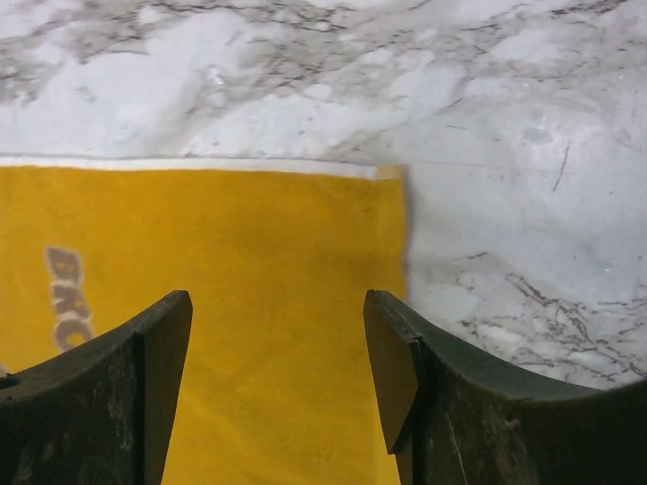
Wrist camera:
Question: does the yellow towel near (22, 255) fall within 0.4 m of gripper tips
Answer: yes

